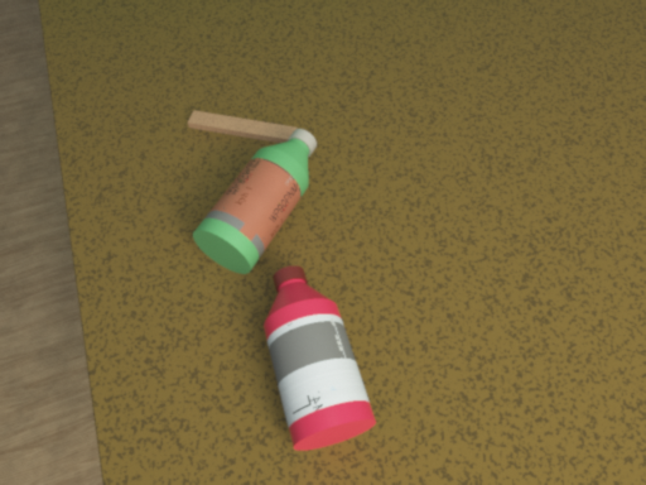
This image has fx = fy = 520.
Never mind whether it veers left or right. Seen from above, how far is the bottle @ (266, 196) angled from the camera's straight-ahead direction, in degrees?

29 deg

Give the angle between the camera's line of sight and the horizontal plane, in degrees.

58 deg

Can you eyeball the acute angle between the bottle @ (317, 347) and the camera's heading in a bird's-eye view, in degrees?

15 deg

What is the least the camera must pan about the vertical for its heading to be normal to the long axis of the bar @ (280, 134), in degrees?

13 deg

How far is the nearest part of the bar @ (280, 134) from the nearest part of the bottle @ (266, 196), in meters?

0.02 m

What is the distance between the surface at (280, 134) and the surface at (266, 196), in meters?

0.14 m

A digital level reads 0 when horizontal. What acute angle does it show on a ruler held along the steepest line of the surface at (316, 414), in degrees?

20 deg

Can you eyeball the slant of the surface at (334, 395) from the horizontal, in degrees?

11 deg

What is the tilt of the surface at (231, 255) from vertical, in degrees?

0 deg

